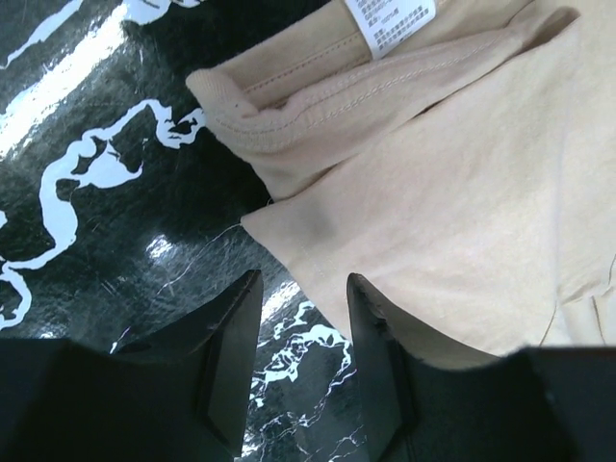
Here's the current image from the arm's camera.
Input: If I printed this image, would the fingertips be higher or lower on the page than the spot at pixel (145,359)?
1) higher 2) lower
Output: 1
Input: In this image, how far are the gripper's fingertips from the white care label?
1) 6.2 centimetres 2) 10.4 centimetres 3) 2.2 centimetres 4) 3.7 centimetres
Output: 2
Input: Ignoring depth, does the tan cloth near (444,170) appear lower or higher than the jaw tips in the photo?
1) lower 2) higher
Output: 2
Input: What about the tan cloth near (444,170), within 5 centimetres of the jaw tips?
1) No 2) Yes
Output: 1
